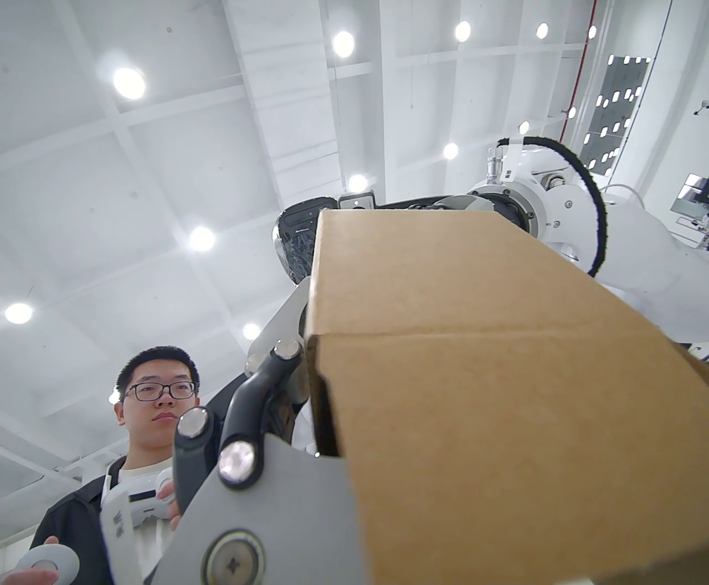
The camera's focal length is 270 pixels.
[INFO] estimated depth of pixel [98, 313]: 3.68 m.
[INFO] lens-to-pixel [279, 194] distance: 3.83 m.
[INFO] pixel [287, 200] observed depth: 3.93 m.
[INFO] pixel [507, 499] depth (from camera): 0.04 m.
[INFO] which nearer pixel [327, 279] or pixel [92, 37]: Pixel [327, 279].
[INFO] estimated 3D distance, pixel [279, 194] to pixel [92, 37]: 2.46 m.
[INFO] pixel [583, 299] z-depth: 0.07 m.
